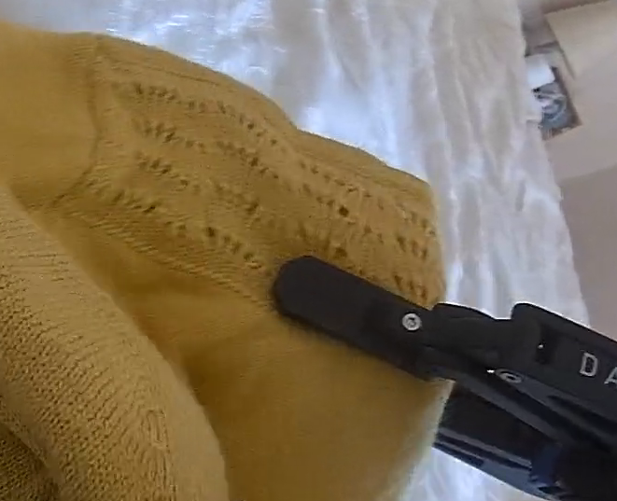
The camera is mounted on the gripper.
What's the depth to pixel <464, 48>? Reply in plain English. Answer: The range from the camera to pixel <464, 48> is 97.3 cm.
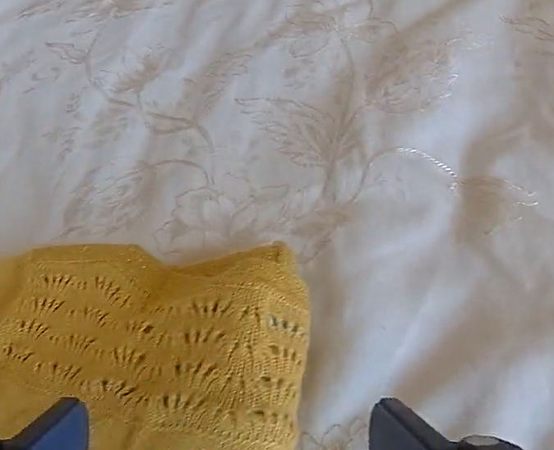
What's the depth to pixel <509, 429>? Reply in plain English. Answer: The range from the camera to pixel <509, 429> is 19.5 cm.
